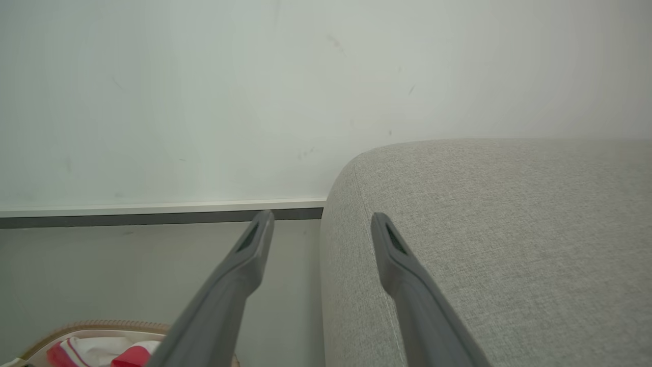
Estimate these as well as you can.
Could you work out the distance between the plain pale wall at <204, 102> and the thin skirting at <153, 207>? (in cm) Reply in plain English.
~32.4 cm

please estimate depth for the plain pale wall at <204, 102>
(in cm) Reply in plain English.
The plain pale wall at <204, 102> sits about 49.8 cm away.

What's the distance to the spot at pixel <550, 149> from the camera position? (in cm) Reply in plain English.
27.2 cm or so.

